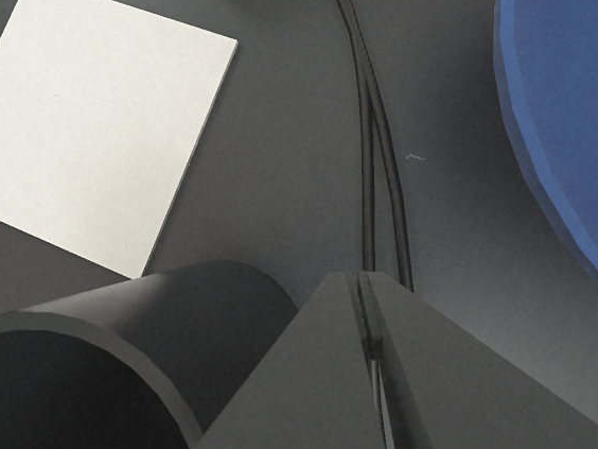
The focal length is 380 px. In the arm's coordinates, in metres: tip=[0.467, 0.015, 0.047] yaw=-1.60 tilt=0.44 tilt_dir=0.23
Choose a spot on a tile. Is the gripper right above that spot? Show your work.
Tile: at (86, 123)
Where the gripper would land: (356, 257)
Gap right in the picture ~ -0.116 m
Gap up in the picture ~ 0.059 m
Picture right, in the arm's axes = (cos(yaw), sin(yaw)) = (cos(-1.60), sin(-1.60)) = (-0.029, -1.000)
Picture up, in the arm's axes = (-sin(yaw), cos(yaw)) = (1.000, -0.029)
Move = gap right * picture right + gap up * picture up = -0.116 * (-0.029, -1.000) + 0.059 * (1.000, -0.029) = (0.062, 0.114) m
New position = tip + move = (0.467, 0.015) + (0.062, 0.114) = (0.529, 0.129) m
Distance to move = sqrt(0.062**2 + 0.114**2) = 0.130 m
Lined up (within 0.02 m)? 0.130 >= 0.02, so no
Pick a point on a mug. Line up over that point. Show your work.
Mug: at (90, 389)
Where the gripper would land: (356, 257)
Gap right in the picture ~ -0.088 m
Gap up in the picture ~ -0.039 m
Picture right, in the arm's axes = (cos(yaw), sin(yaw)) = (cos(-1.60), sin(-1.60)) = (-0.029, -1.000)
Picture up, in the arm's axes = (-sin(yaw), cos(yaw)) = (1.000, -0.029)
Move = gap right * picture right + gap up * picture up = -0.088 * (-0.029, -1.000) + (-0.039) * (1.000, -0.029) = (-0.036, 0.089) m
New position = tip + move = (0.467, 0.015) + (-0.036, 0.089) = (0.431, 0.104) m
Distance to move = sqrt((-0.036)**2 + 0.089**2) = 0.096 m
Lined up before moving (within 0.02 m)? 0.096 >= 0.02, so no
